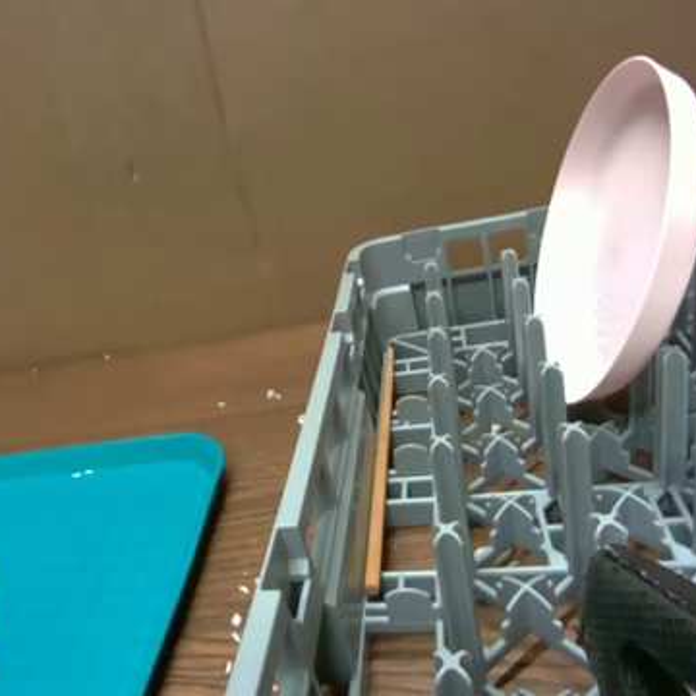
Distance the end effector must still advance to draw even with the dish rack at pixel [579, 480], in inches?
Still 5.5 in.

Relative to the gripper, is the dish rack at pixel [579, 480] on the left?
no

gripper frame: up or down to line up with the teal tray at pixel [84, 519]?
In the gripper frame, pointing straight at the teal tray at pixel [84, 519] requires the gripper to move down.

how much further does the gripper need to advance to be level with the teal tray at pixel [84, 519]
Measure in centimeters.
27.4 cm forward.

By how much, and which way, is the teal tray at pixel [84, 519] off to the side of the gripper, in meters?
0.140 m to the left.

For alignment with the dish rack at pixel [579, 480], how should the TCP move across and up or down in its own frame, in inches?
The gripper should go 4.8 in to the right and 3.4 in down.

